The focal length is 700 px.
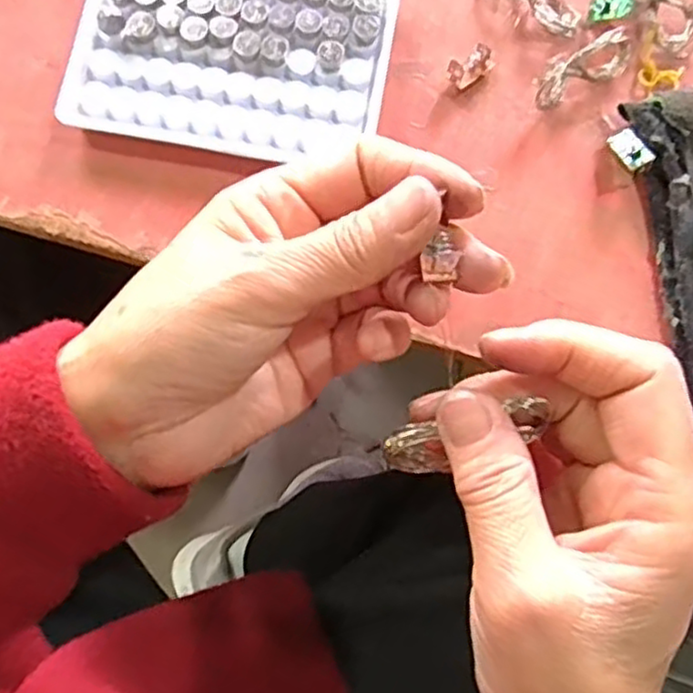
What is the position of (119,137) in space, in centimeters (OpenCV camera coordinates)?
(-9.5, -8.7, 29.5)

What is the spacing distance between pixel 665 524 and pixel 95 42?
28.2 cm

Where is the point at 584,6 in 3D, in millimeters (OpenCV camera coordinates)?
(107, -153, 323)

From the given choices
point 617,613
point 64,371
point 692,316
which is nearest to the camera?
point 617,613

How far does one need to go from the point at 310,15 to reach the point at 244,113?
0.05 m

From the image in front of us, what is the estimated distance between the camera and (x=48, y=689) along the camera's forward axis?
1.016ft

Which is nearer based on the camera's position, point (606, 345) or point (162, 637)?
point (606, 345)

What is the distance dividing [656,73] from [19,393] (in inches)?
11.40

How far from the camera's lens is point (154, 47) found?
30.1 cm

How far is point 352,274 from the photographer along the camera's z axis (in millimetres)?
196

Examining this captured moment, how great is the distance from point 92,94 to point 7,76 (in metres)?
0.04

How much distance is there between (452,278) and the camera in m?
0.20

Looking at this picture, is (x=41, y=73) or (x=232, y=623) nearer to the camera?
(x=41, y=73)

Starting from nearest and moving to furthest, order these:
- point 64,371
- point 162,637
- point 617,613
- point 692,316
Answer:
point 617,613
point 64,371
point 692,316
point 162,637

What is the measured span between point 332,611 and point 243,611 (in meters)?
0.07

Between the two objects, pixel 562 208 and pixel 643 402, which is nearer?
pixel 643 402

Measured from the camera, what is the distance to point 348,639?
1.336 feet

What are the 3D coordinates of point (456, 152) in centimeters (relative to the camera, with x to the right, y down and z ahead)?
(4.7, -8.3, 30.4)

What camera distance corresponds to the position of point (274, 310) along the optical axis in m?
0.19

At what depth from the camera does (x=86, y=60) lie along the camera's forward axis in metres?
0.30

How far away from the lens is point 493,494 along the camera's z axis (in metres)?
0.18

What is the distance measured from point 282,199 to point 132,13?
0.477 ft

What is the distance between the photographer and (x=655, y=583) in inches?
6.75
